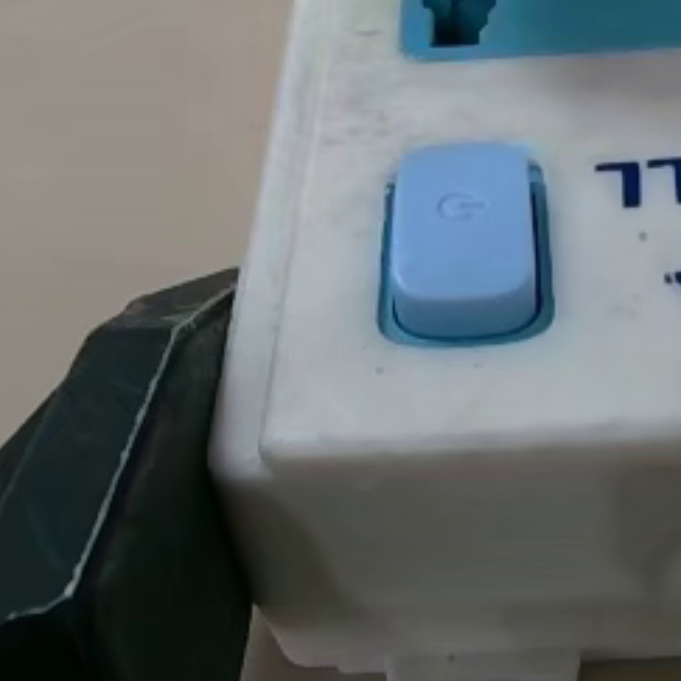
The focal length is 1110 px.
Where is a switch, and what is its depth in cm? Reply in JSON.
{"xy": [458, 214], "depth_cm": 8.4}
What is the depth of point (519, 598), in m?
0.08
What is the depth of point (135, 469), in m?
0.07
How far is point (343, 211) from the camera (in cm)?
8.9
